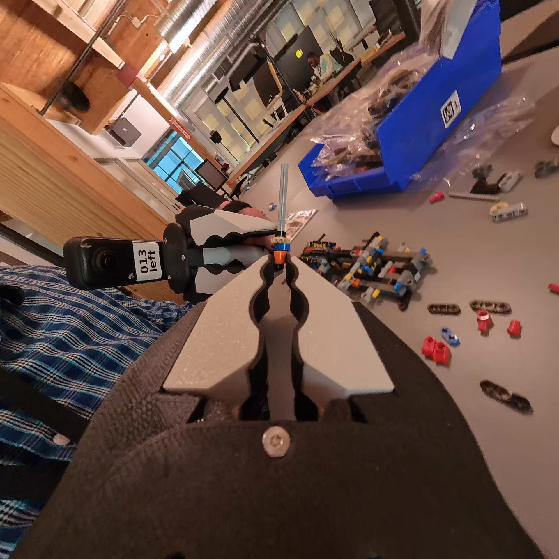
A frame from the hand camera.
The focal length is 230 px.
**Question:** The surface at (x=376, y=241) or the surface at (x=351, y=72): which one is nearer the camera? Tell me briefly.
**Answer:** The closer one is the surface at (x=376, y=241).

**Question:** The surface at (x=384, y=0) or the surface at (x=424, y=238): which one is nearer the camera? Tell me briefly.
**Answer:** The closer one is the surface at (x=424, y=238).

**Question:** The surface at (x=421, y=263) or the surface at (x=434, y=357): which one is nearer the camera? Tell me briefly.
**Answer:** The closer one is the surface at (x=434, y=357).

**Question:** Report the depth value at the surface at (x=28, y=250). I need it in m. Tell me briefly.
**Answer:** The surface at (x=28, y=250) sits about 0.513 m away.

